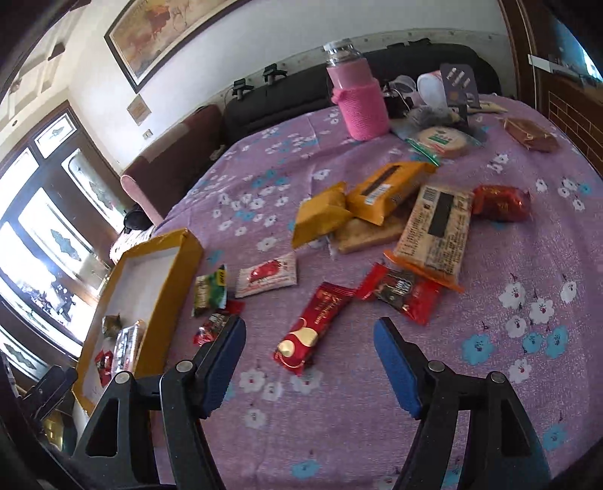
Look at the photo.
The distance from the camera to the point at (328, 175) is 31.4 centimeters.
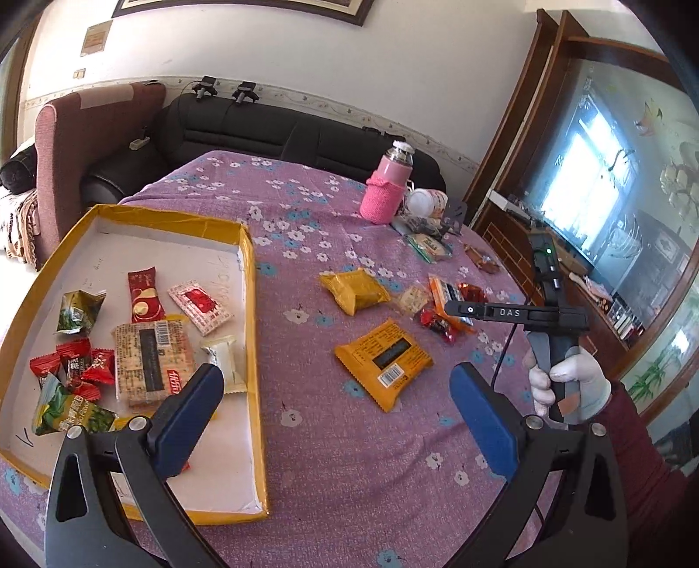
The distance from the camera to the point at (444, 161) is 173.8 centimeters.
